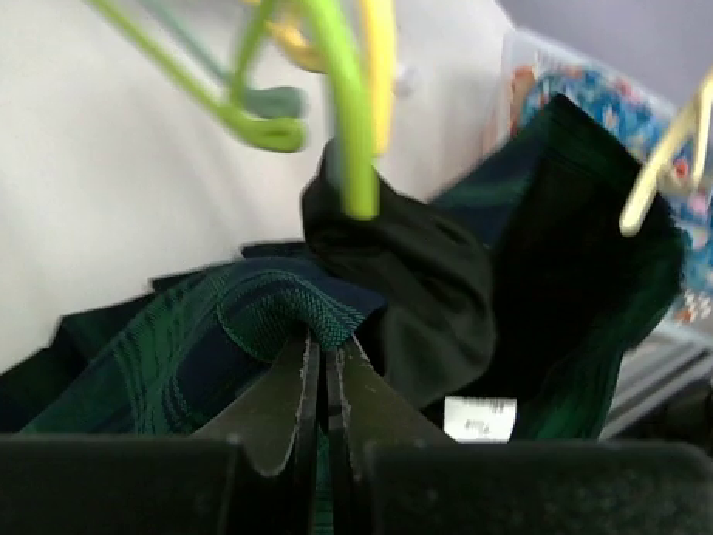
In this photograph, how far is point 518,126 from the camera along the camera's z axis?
0.579 meters

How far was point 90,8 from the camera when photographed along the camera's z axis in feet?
1.951

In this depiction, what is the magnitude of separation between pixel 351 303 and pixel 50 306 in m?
0.378

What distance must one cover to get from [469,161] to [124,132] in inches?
15.07

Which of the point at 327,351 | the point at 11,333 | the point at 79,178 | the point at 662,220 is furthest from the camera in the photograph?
the point at 79,178

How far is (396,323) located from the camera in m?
0.166

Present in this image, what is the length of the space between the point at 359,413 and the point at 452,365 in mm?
95

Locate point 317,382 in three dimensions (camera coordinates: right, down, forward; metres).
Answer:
(-0.007, 0.020, 0.106)

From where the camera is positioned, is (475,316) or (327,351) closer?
(327,351)

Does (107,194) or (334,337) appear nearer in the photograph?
(334,337)

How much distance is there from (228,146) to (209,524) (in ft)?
1.889

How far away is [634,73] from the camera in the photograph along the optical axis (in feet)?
2.832

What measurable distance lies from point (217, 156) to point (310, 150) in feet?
0.326

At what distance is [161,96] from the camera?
0.578 m

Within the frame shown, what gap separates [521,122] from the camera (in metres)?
0.578

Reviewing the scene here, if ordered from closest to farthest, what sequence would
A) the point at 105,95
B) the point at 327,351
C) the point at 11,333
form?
the point at 327,351 → the point at 11,333 → the point at 105,95

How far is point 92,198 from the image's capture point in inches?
19.55

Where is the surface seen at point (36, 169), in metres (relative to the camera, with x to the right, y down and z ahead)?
(-0.266, -0.082, 0.489)

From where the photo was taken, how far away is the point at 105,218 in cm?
49.2

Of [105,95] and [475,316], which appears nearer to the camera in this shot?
[475,316]

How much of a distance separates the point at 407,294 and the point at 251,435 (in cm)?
10.9

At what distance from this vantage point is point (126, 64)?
580 millimetres

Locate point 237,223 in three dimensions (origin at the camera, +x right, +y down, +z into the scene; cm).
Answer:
(-10.8, -4.0, 54.1)
